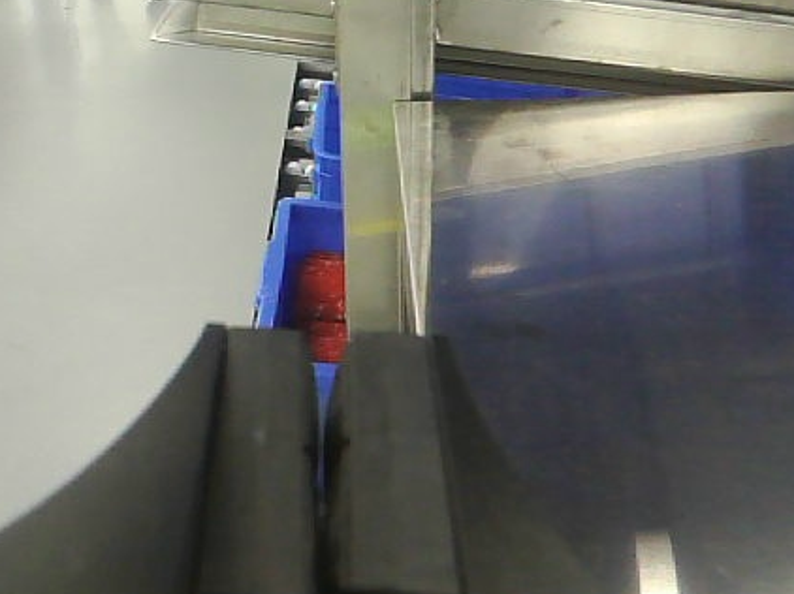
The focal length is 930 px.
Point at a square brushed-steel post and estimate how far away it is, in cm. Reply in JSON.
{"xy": [381, 8], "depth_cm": 59.1}
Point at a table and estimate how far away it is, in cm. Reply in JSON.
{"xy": [657, 346], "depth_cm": 35.7}
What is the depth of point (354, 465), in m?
0.09
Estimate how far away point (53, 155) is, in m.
2.31
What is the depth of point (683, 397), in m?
0.33
